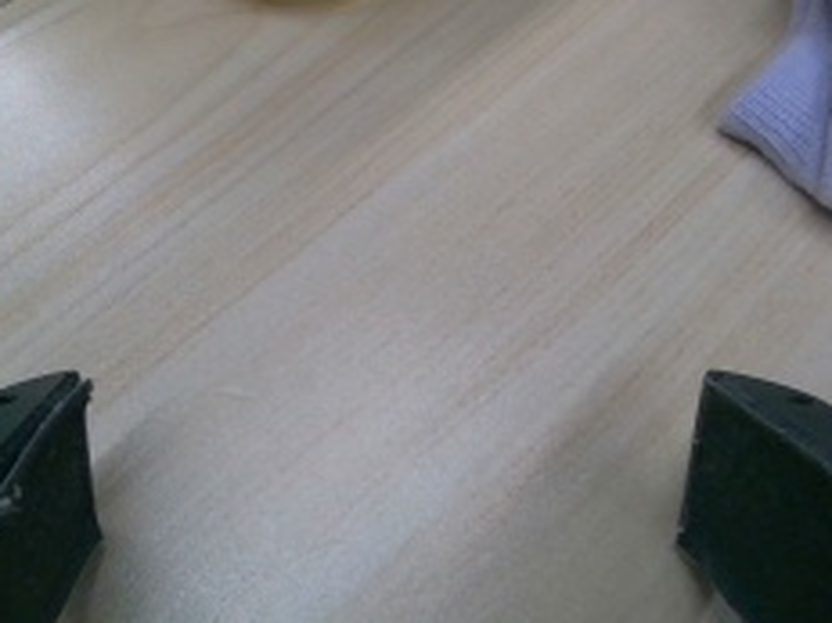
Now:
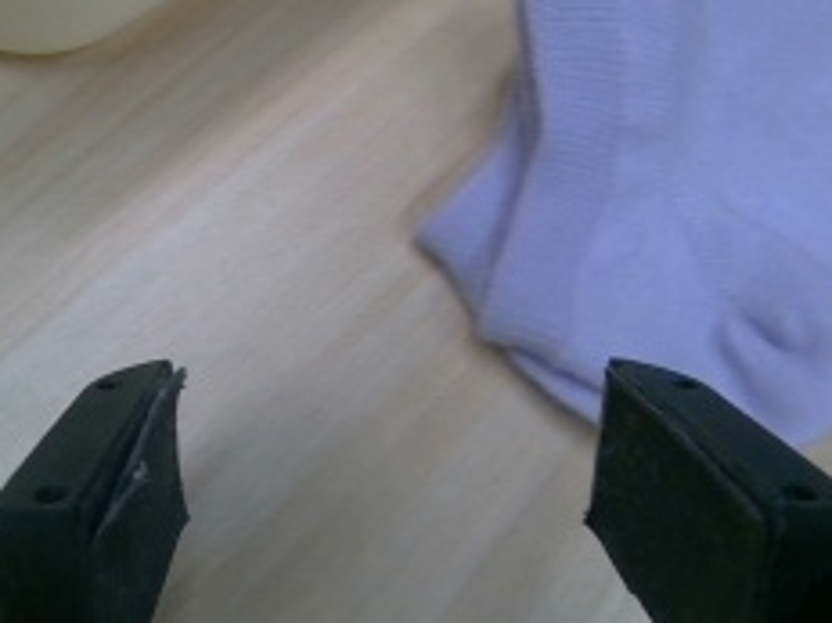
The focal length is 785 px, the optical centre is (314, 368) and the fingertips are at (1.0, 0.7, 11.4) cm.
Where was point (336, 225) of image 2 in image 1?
[630, 123]
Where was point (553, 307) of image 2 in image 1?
out of view
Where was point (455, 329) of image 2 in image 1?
[787, 208]
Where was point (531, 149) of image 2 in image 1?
out of view
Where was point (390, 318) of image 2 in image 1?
[704, 206]
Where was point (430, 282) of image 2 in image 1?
[747, 166]
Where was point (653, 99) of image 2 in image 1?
out of view
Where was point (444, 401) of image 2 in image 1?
[792, 277]
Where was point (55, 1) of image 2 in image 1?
out of view
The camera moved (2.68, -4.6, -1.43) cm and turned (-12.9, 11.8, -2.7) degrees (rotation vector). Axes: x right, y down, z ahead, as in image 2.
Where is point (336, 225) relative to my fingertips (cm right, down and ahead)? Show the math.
In image 1: (630, 123)
Lens distortion: small
With the camera's turn undone = (630, 123) rotated by (12.9, -11.8, 2.7) degrees = (490, -54)
Disparity in y = -54 - 225 = -279 px
Pixels from centre = -54 - 368 = -422 px
Depth = (focal length × move down - pixels from centre × move ahead) / disparity = (785 × (-4.6) - (-422) × (-1.43)) / (-279) = (-3611 - 603.46) / (-279) = -4214.46 / (-279) = 15.1 cm
Right of the camera = (x - centre x) × depth / focal length = (336 - 314) × 15.1 / 785 = 0.4 cm
Down from the camera = (y - centre y) × depth / focal length = (225 - 368) × 15.1 / 785 = -2.8 cm
From the fingertips = (right, down, depth) - fingertips = (0.4, -2.8, 15.1) - (1.0, 0.7, 11.4) = (-0.6, -3.5, 3.7) cm
Would the fingertips close on that exact spot? no
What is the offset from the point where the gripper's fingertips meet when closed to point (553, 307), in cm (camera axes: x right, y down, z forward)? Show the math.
In image 1: out of view, so can't triangulate
Depth ≈ 14.6 cm
Right of the camera = (x - centre x) × depth / focal length = (553 - 314) × 14.6 / 785 = 4.4 cm
Down from the camera = (y - centre y) × depth / focal length = (307 - 368) × 14.6 / 785 = -1.1 cm
From the fingertips = (right, down, depth) - fingertips = (4.4, -1.1, 14.6) - (1.0, 0.7, 11.4) = (3.4, -1.8, 3.2) cm
Would the fingertips close on that exact spot? no
